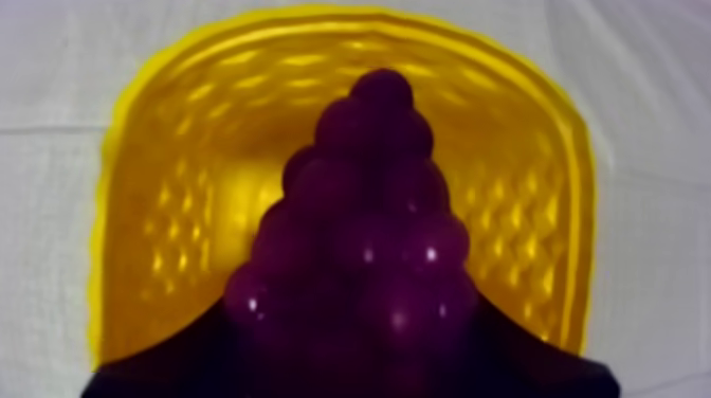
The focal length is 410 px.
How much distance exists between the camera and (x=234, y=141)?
20.3 centimetres

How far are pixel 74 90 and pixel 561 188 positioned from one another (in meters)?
0.286

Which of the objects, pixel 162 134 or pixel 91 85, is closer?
pixel 162 134

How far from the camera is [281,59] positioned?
158 mm

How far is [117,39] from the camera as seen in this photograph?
21.9 centimetres

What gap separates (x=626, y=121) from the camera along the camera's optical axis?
0.842ft

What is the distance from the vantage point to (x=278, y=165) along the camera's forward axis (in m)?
0.220

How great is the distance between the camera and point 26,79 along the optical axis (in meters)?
0.209

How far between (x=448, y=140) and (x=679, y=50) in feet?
0.871

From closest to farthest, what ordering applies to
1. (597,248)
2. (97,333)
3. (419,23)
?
(97,333)
(419,23)
(597,248)

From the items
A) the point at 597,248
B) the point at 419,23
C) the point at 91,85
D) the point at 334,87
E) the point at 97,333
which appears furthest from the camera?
the point at 597,248

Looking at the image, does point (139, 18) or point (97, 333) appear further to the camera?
point (139, 18)

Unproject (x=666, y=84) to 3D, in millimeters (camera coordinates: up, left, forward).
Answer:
(96, -248, 266)

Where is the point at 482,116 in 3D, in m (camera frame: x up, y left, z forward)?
(0.038, -0.053, 0.181)

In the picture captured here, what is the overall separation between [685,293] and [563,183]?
222 mm

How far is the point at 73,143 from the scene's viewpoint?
211 millimetres

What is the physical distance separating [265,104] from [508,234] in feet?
0.434

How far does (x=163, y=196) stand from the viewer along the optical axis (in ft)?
0.522

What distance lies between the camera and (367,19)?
13.7cm

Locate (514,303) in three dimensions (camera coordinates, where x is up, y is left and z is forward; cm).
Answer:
(-4.8, -6.8, 17.8)

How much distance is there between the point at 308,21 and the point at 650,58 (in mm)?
290

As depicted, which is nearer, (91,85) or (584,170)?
(584,170)

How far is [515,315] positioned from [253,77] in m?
0.158
